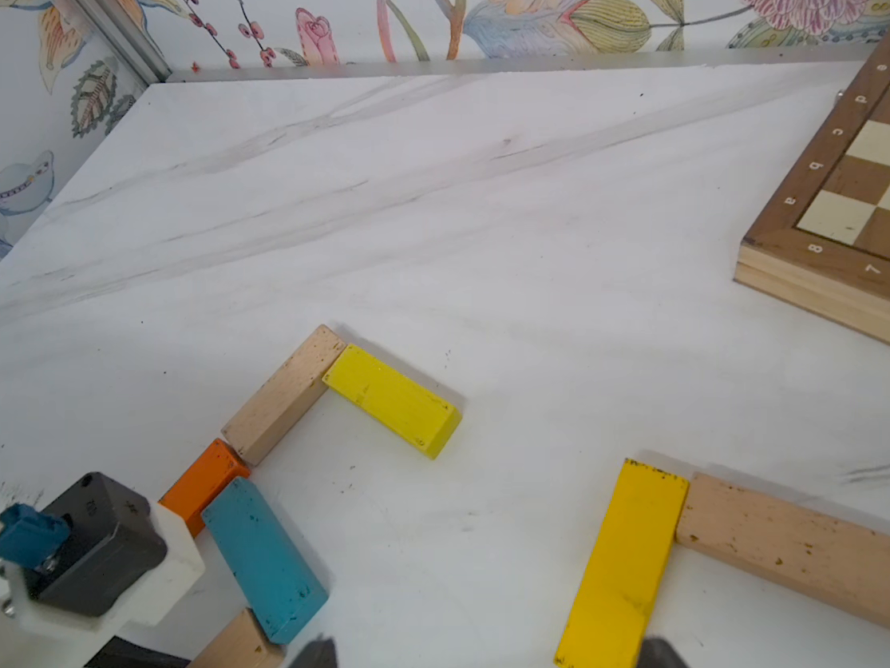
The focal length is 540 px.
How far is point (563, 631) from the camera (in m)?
0.226
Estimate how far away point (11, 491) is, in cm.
38.1
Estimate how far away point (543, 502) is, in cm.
26.9
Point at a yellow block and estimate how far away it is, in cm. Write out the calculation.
Location: (623, 574)
Endpoints: (586, 566), (657, 591)
Apparent size = √((657 - 586)² + (591 - 566)²) = 75 px
True size ≈ 3.1 cm
Depth = focal length · true size / apparent size = 540 · 3.1 / 75 = 22.3 cm
